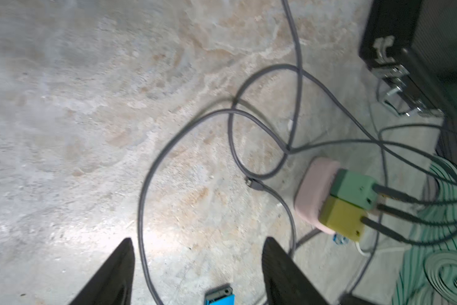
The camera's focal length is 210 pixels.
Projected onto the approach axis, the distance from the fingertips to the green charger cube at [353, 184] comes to 6.3 inches.
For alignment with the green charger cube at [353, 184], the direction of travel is right.
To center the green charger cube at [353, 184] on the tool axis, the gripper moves 8.4 inches right and 4.2 inches down.
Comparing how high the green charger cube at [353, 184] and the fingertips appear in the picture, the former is higher.
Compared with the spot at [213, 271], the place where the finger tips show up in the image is higher.
